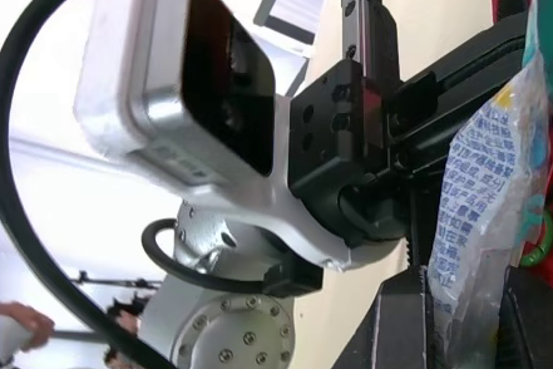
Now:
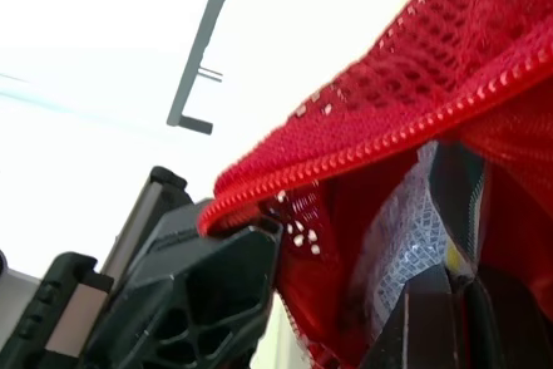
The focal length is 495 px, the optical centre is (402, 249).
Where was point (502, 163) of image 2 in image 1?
moved
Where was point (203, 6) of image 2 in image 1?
out of view
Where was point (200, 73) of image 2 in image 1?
out of view
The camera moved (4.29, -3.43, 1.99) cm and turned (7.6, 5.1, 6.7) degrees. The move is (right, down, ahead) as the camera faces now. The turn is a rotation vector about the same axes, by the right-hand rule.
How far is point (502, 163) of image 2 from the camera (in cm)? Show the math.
Same point in image 1: it moved, so can't triangulate
Estimated depth ≈ 8.0 cm
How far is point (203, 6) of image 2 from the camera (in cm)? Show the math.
Same point in image 1: out of view, so can't triangulate
Estimated depth ≈ 86.2 cm
